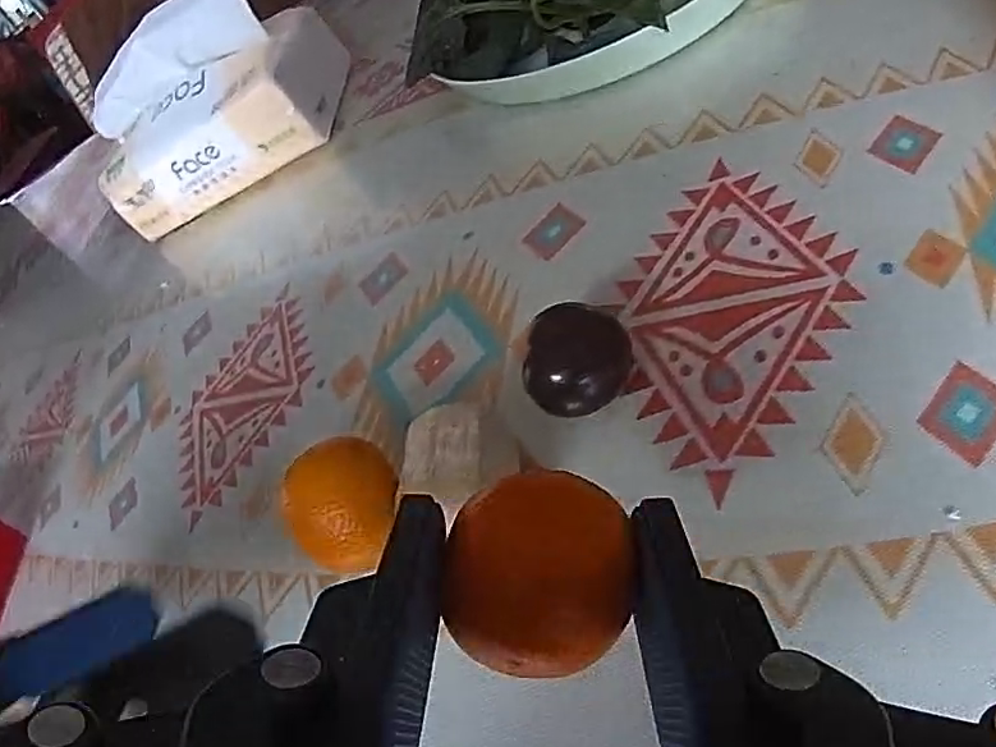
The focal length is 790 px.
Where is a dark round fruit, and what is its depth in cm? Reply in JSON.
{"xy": [578, 352], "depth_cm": 18.8}
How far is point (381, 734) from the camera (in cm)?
7.1
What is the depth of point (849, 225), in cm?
19.5
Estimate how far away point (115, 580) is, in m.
0.257
